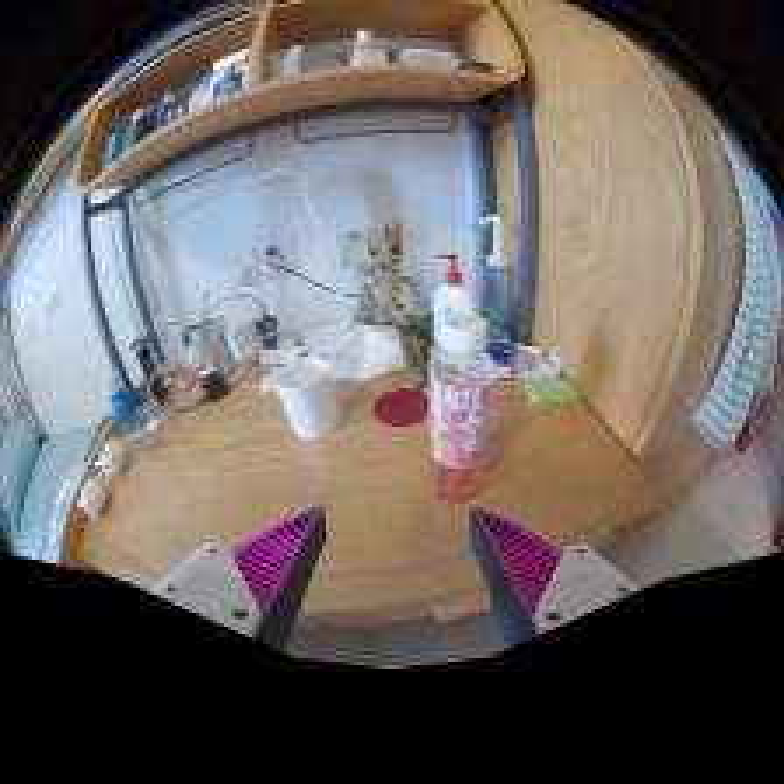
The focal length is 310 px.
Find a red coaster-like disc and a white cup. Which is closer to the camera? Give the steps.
Red coaster-like disc: pixel (400, 411), depth: about 44.8 cm
White cup: pixel (309, 400), depth: about 37.5 cm
Compare the depths: 37.5 < 44.8
Answer: white cup
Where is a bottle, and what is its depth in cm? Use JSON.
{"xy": [456, 372], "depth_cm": 22.7}
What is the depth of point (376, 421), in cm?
43.6
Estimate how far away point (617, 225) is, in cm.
26.2
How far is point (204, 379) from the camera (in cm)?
49.2
